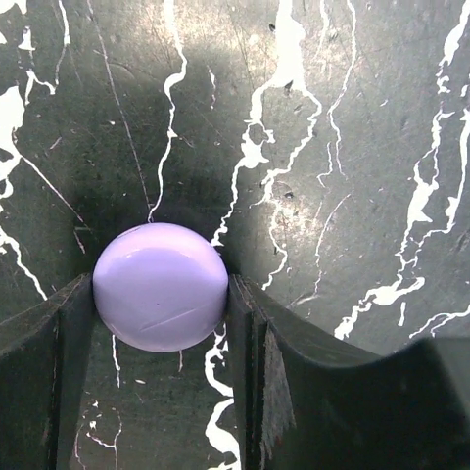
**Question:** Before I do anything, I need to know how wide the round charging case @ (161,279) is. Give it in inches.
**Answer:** 1.8

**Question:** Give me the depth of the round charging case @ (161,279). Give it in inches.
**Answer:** 5.0

